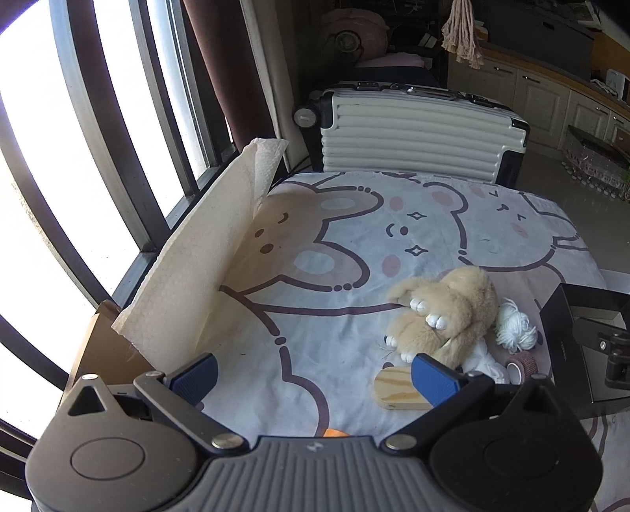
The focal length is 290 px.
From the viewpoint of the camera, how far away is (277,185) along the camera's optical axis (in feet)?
2.110

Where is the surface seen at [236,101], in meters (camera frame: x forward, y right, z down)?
(0.485, -0.155, -0.369)

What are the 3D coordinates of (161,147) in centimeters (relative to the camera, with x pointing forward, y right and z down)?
(44.4, -28.2, -25.8)

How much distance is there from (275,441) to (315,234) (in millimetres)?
466

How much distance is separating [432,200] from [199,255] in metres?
0.457

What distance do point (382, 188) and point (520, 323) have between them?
39.7 cm

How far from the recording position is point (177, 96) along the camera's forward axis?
471mm

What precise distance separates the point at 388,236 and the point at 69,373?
0.538 m

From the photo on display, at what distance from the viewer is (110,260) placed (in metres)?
0.380

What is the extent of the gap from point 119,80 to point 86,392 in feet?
1.592

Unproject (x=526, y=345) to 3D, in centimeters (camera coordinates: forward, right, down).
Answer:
(29.6, 26.9, 7.4)

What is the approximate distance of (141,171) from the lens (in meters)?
0.363

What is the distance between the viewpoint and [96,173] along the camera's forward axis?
321mm

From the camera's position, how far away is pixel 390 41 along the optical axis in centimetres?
87.1

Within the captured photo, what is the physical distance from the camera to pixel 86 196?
31.4 centimetres

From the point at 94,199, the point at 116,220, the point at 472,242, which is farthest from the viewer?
the point at 472,242

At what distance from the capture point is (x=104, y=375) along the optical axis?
0.287 m

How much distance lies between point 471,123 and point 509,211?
0.207m

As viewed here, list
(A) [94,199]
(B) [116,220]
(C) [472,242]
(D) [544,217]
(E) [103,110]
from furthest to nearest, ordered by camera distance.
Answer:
(D) [544,217]
(C) [472,242]
(B) [116,220]
(A) [94,199]
(E) [103,110]

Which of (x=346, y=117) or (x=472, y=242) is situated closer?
(x=472, y=242)

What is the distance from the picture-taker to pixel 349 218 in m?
0.528

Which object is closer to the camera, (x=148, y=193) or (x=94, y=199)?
(x=94, y=199)

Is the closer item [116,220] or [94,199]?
[94,199]
